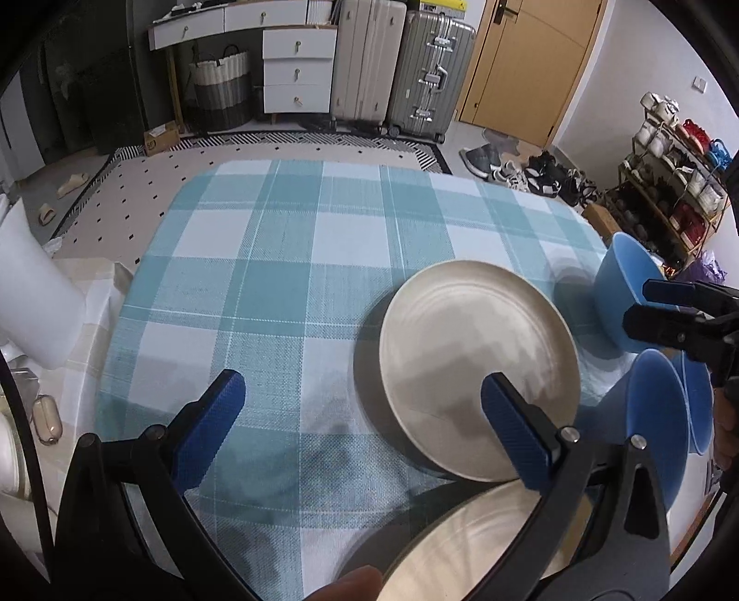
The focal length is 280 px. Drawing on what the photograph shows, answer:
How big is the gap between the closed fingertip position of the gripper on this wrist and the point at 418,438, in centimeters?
12.3

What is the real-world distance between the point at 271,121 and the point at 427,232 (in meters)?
1.756

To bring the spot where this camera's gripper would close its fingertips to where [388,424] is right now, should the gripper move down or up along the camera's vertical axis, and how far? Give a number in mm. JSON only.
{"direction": "down", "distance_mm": 80}

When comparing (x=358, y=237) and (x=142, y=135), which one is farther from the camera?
(x=142, y=135)

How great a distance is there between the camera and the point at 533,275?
0.345 metres

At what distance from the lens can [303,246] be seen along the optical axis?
0.317 meters

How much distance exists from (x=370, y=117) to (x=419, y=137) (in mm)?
360

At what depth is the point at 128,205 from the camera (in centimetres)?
104.7

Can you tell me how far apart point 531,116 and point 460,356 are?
9.032 feet

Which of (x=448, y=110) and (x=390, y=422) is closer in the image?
(x=390, y=422)

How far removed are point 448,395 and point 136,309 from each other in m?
0.337

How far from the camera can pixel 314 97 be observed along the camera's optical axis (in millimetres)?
1394

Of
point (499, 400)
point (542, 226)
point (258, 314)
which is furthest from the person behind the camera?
point (542, 226)

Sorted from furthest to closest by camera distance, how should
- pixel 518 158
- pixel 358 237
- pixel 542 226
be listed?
pixel 518 158
pixel 542 226
pixel 358 237

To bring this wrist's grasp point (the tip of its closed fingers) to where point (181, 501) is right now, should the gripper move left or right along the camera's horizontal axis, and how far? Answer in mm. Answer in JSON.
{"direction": "left", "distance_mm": 41}

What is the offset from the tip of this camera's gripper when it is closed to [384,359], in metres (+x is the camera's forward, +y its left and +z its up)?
(0.102, -0.020, -0.024)

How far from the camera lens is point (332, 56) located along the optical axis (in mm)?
1167

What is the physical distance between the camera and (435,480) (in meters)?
0.195

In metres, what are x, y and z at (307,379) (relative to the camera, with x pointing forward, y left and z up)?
(0.234, 0.047, -0.078)

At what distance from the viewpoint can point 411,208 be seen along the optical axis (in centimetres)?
37.9

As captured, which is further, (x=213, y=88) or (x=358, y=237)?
(x=213, y=88)

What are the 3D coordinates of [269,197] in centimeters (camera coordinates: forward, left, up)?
(35.9, 12.6, 12.6)

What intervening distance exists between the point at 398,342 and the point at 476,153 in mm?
1764

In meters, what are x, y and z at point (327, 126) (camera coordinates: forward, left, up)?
(1.569, 0.213, 1.027)

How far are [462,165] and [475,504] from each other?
1.783 m

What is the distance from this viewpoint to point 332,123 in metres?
1.546

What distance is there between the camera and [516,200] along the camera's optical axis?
0.447 m
